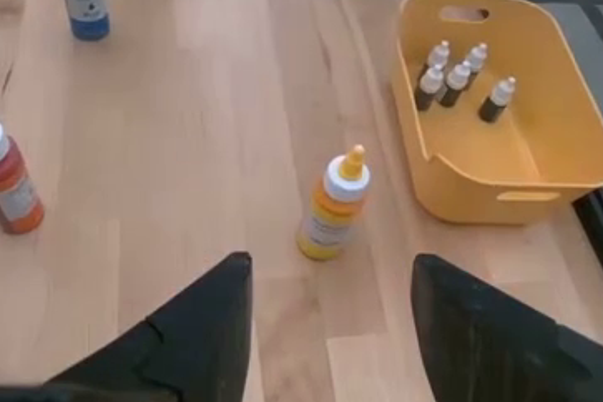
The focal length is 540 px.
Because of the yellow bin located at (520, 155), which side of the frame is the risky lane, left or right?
right
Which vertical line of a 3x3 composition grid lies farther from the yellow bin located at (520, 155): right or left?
left
